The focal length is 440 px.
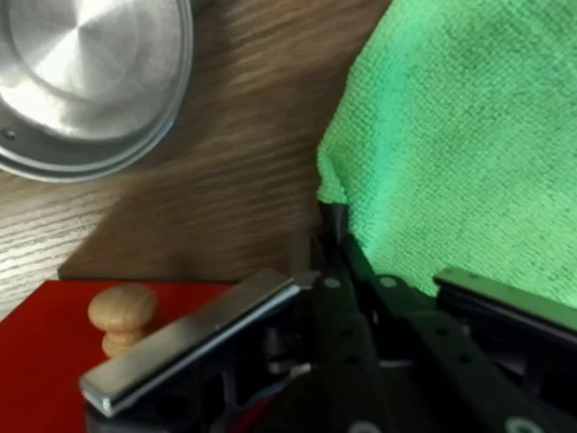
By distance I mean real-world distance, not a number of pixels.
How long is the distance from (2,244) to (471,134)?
0.216 meters

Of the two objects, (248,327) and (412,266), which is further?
(412,266)

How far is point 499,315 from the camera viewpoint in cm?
11.4

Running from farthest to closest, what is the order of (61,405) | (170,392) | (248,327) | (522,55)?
(522,55)
(61,405)
(248,327)
(170,392)

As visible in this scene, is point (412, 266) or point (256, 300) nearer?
point (256, 300)

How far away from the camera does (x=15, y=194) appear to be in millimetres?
196

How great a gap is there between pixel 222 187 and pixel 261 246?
0.107 ft

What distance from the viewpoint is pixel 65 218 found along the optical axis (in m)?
0.200

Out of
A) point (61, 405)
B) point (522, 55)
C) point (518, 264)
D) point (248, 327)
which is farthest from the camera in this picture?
point (518, 264)

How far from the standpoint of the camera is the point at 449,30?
15.9cm

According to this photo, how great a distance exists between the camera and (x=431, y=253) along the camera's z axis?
19.2 centimetres

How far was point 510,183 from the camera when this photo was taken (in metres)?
0.180

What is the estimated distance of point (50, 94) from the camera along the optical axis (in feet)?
0.569

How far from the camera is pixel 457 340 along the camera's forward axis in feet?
0.316

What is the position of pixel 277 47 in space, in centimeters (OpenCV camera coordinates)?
(-0.4, -6.3, 16.5)

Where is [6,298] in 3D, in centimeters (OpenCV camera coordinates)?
(-14.5, 4.2, 22.1)

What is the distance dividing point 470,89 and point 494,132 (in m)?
0.019

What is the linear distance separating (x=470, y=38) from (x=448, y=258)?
8.8cm

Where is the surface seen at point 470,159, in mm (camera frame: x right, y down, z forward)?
(71, -22, 177)

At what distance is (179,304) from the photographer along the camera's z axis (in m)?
0.192

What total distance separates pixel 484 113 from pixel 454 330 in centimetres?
10.2

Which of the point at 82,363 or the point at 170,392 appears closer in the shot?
the point at 170,392

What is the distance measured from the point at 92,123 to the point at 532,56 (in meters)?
0.169
